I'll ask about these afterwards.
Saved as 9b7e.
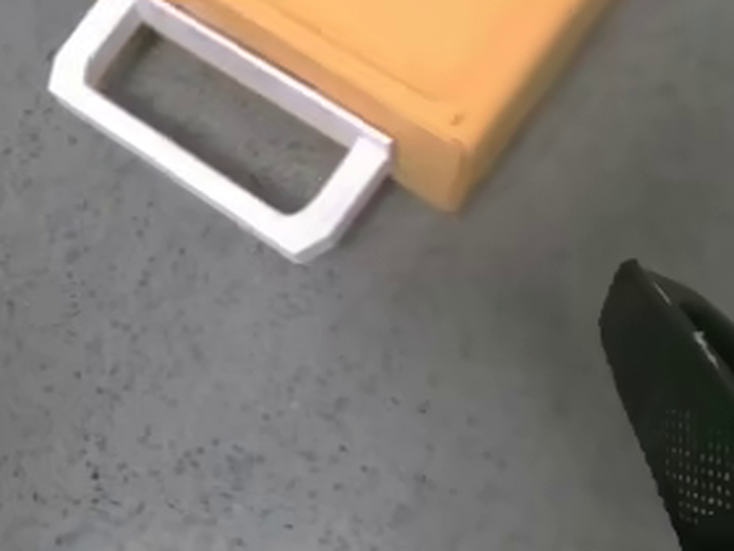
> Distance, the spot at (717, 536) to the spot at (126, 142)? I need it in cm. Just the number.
29.5
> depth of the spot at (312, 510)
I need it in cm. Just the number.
34.7
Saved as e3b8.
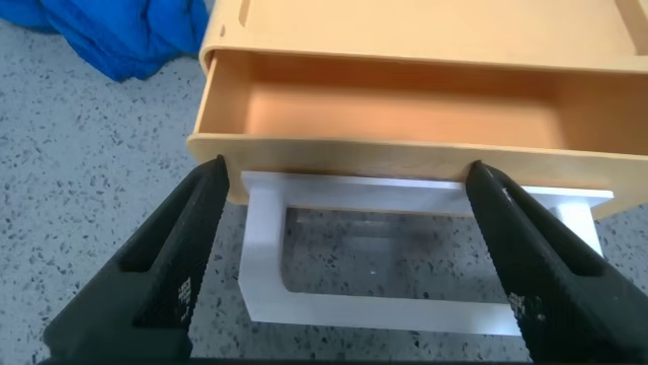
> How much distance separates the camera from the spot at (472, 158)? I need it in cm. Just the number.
11.8
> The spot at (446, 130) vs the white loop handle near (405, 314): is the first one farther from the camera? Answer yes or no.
yes
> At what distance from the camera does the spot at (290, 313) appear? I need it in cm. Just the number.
13.2
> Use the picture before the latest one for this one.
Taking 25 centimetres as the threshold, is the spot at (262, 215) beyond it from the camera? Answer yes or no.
yes
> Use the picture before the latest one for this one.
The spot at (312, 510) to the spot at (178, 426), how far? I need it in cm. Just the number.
6.7
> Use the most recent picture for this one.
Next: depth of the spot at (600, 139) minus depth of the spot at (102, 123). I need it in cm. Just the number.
-4.4
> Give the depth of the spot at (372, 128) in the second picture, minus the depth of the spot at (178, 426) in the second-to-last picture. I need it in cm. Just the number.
-17.5
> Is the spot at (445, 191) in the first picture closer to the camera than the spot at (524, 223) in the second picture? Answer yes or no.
no
